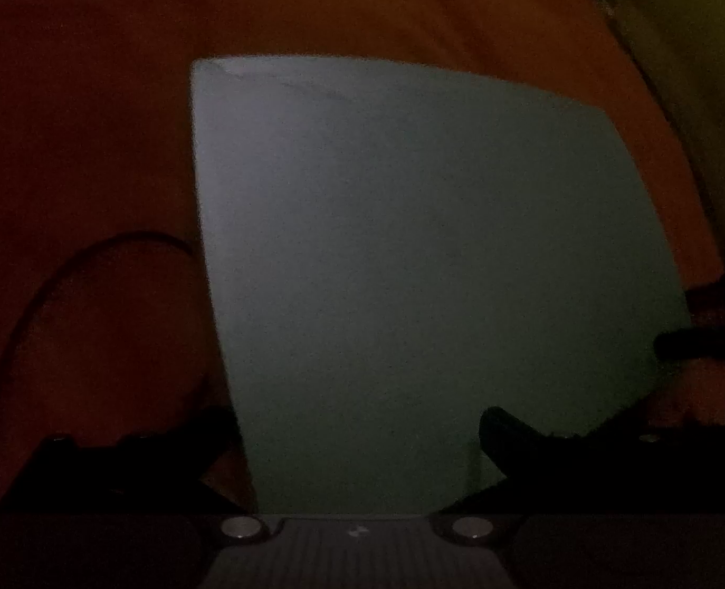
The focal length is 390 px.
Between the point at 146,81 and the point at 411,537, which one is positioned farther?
the point at 146,81

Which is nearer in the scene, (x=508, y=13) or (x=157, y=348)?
(x=157, y=348)

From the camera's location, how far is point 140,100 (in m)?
0.291

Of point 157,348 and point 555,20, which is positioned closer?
point 157,348

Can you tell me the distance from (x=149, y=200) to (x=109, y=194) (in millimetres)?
35

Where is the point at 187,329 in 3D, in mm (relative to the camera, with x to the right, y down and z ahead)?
(-126, 25, 269)

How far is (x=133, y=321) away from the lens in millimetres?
256

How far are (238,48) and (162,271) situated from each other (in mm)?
241

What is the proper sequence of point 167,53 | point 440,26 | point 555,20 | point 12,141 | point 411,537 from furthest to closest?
point 555,20 → point 440,26 → point 167,53 → point 12,141 → point 411,537

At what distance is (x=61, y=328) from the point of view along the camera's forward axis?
23.5 cm

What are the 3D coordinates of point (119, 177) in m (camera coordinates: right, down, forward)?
(-0.195, -0.097, 0.273)

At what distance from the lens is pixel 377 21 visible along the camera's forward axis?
0.409 meters

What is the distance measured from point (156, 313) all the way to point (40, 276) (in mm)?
105

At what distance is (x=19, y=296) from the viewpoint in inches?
8.88

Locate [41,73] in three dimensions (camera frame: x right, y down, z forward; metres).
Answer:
(-0.316, -0.226, 0.258)

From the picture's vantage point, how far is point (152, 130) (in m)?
0.290

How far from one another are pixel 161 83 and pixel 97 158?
0.096m

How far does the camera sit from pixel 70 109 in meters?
0.266

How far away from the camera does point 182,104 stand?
304 millimetres

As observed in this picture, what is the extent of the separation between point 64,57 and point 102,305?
0.276 metres

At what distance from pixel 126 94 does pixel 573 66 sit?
2.212 feet

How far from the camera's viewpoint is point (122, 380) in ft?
0.803

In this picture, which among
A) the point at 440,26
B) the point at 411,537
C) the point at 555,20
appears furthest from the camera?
the point at 555,20
